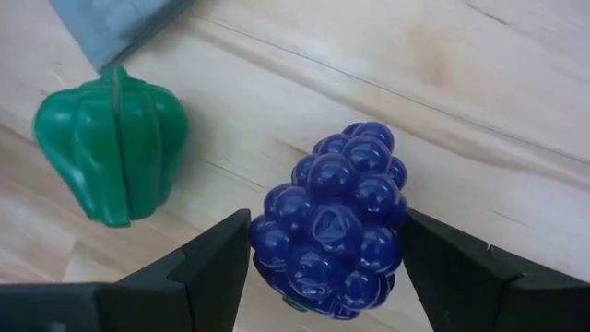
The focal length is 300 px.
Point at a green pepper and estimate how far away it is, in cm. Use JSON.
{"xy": [112, 124], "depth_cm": 9.5}
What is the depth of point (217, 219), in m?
0.135
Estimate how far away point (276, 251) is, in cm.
8.7
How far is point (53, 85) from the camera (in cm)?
14.5
